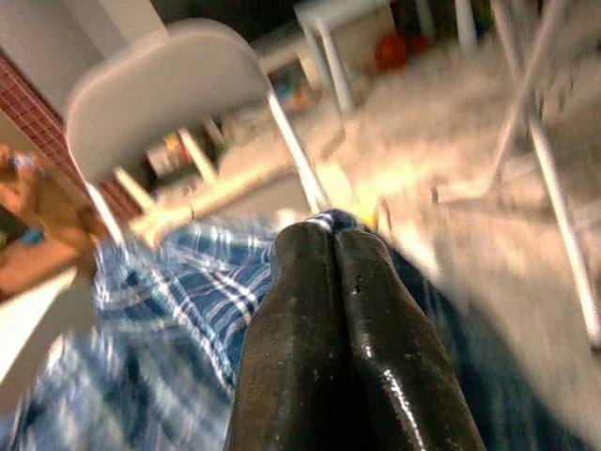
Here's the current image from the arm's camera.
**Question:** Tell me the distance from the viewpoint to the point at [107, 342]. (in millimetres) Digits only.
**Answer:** 215

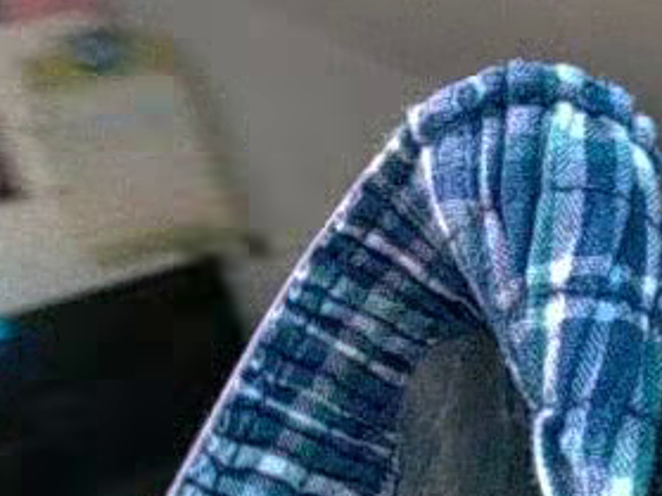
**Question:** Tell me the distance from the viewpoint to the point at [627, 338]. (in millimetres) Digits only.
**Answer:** 70

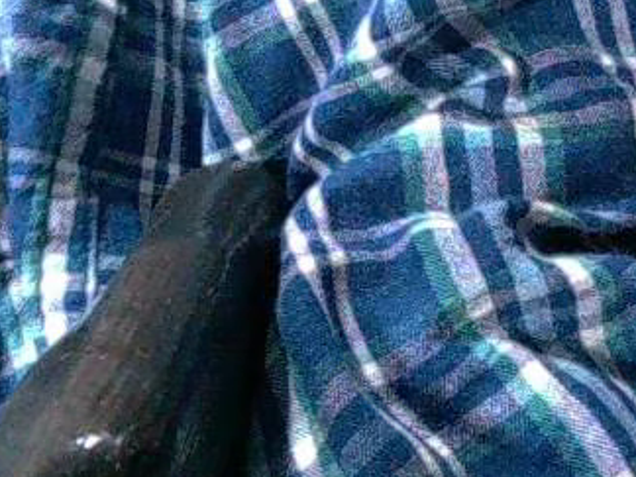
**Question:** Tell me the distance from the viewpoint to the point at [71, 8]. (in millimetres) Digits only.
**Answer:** 105

